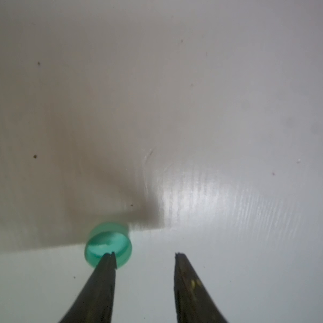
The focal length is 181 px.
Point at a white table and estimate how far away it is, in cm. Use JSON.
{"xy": [251, 112], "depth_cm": 9.8}
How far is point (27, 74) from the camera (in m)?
0.077
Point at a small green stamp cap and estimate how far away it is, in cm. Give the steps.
Position in the image: (108, 244)
Endpoints: (85, 245), (132, 244)
Size in pixels = sqrt((132 - 85)^2 + (245 - 244)^2) = 47 px
Real size ≈ 2.6 cm
Depth = focal length * real size / size in pixels = 181 * 2.6 / 47 = 10.0 cm
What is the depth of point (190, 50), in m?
0.084
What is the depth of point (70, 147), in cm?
8.9
